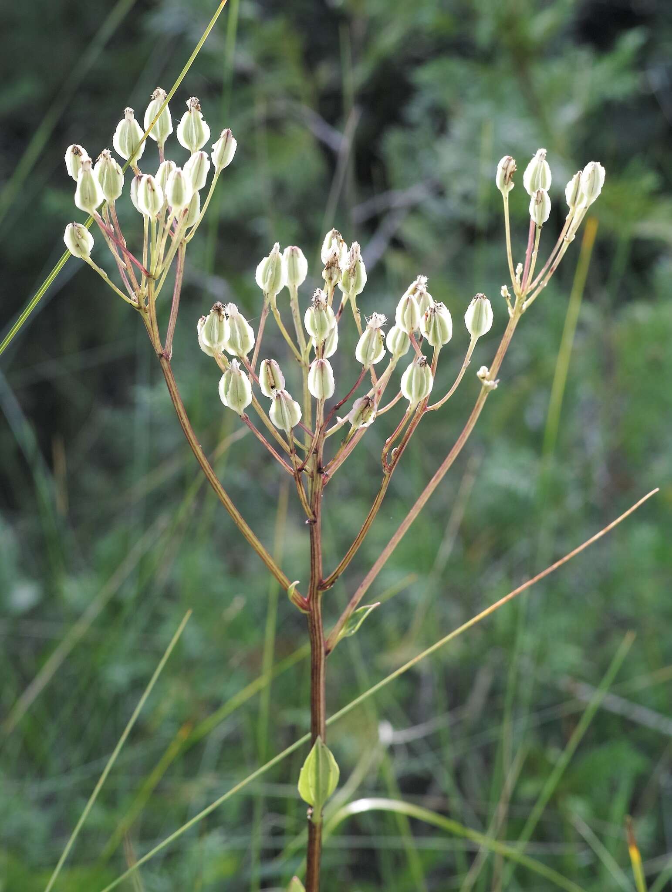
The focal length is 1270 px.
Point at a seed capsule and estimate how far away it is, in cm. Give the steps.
Pixel: (160, 120)
Opposite edges: (157, 86), (160, 145)
Size in pixels = sqrt((160 - 157)^2 + (145 - 86)^2) = 59 px
Physical size ≈ 1.1 cm
Depth = focal length * physical size / size in pixels = 1270 * 1.1 / 59 = 23.7 cm
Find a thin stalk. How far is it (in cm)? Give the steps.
Pixel: (431, 482)
Opposite edges: (329, 651), (519, 298)
Size in pixels = sqrt((519 - 329)^2 + (651 - 298)^2) = 401 px
Physical size ≈ 7.1 cm
Depth = focal length * physical size / size in pixels = 1270 * 7.1 / 401 = 22.5 cm
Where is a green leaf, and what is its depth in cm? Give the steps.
Pixel: (318, 778)
Opposite edges: (314, 822), (321, 738)
Size in pixels = sqrt((321 - 314)^2 + (822 - 738)^2) = 84 px
Physical size ≈ 1.5 cm
Depth = focal length * physical size / size in pixels = 1270 * 1.5 / 84 = 22.7 cm
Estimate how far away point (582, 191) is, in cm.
23.0
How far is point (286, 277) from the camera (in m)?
0.232
